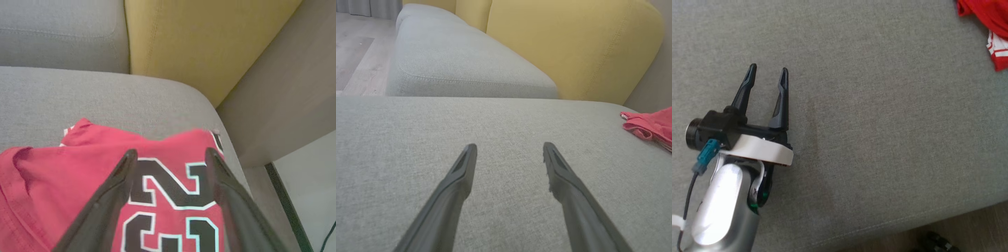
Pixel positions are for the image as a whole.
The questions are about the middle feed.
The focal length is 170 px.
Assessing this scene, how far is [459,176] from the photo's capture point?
78 millimetres

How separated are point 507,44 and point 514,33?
85 millimetres

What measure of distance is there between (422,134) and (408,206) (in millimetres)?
85

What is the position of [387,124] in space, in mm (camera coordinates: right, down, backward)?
(-128, -1, -188)

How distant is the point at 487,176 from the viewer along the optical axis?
15.4cm

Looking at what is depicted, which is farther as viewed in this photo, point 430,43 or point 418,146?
point 430,43

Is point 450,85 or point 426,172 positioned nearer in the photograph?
point 426,172

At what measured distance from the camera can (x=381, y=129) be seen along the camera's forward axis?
0.18 meters

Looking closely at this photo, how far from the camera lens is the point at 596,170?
0.638 ft

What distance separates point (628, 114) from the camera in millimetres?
383

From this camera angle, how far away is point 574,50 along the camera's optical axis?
2.129 feet

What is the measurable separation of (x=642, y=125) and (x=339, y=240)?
16.49 inches

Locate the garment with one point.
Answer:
(670, 129)

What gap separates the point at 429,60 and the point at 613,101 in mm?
708

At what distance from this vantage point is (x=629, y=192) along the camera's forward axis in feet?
0.58

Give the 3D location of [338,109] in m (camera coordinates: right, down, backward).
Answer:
(-0.193, -0.019, -0.197)

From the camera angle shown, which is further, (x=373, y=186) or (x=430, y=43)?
(x=430, y=43)

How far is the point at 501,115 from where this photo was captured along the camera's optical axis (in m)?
0.26
